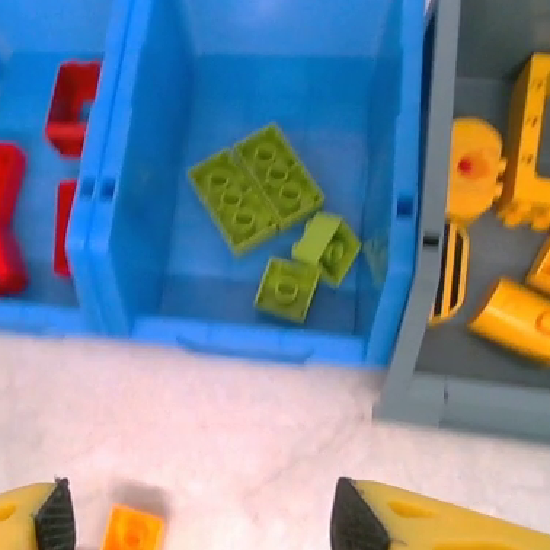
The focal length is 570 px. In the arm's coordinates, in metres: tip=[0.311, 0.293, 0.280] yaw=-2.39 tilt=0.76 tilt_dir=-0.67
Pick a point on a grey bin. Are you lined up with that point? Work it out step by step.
Grey bin: pixel (514, 2)
Spot straight below the gripper: (264, 476)
Offset right in the image ≈ 0.156 m
Offset up in the image ≈ 0.253 m
Image right, in the arm's axes = (cos(yaw), sin(yaw)) = (cos(-2.39), sin(-2.39)) = (-0.731, -0.683)
Image up, in the arm's axes = (-sin(yaw), cos(yaw)) = (0.683, -0.731)
Move = offset right × image right + offset up × image up = 0.156 × (-0.731, -0.683) + 0.253 × (0.683, -0.731) = (0.059, -0.291) m
New position = tip + move = (0.311, 0.293) + (0.059, -0.291) = (0.370, 0.002) m
Distance to move = √(0.059² + (-0.291)²) = 0.297 m
Lined up (within 0.02 m)? 0.297 ≥ 0.02, so no
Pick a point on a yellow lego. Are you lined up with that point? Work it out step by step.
Yellow lego: pixel (540, 200)
Spot straight below the gripper: (264, 476)
Offset right in the image ≈ 0.168 m
Offset up in the image ≈ 0.150 m
Image right, in the arm's axes = (cos(yaw), sin(yaw)) = (cos(-2.39), sin(-2.39)) = (-0.731, -0.683)
Image up, in the arm's axes = (-sin(yaw), cos(yaw)) = (0.683, -0.731)
Move = offset right × image right + offset up × image up = 0.168 × (-0.731, -0.683) + 0.150 × (0.683, -0.731) = (-0.020, -0.224) m
New position = tip + move = (0.311, 0.293) + (-0.020, -0.224) = (0.291, 0.069) m
Distance to move = √((-0.020)² + (-0.224)²) = 0.225 m
Lined up (within 0.02 m)? 0.225 ≥ 0.02, so no
